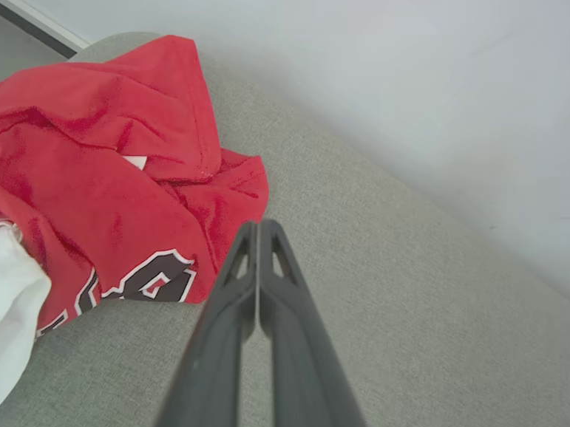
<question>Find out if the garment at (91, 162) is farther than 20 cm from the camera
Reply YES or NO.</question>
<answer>YES</answer>
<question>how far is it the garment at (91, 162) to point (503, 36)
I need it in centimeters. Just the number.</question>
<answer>40.2</answer>
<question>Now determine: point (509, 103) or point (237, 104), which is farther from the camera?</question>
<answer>point (509, 103)</answer>
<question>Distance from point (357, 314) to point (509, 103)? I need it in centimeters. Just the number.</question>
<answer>30.4</answer>
